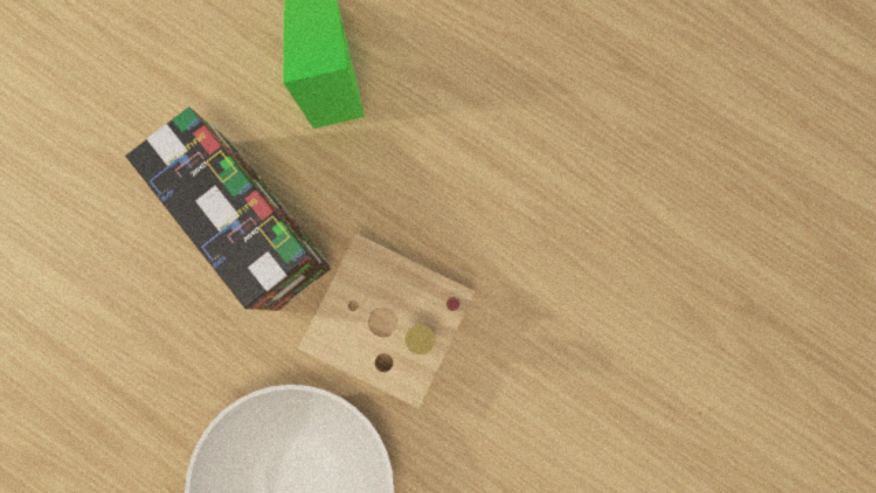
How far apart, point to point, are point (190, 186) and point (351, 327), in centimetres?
15.2
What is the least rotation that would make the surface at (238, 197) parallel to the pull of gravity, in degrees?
90
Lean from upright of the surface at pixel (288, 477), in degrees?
90
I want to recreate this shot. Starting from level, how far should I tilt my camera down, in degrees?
84
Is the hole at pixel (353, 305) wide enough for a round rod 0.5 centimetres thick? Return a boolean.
true
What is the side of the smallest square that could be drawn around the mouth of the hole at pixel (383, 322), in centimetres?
2.2
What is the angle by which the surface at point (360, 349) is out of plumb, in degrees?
90
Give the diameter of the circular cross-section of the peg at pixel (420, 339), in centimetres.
2.0
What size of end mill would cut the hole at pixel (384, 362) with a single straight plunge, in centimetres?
1.4
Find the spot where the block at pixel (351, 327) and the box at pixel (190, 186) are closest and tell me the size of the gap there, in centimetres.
1.0
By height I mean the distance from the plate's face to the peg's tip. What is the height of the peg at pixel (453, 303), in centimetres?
1.4
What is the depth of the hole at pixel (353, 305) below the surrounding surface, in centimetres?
1.1
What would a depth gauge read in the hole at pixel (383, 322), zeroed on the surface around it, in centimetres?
1.1
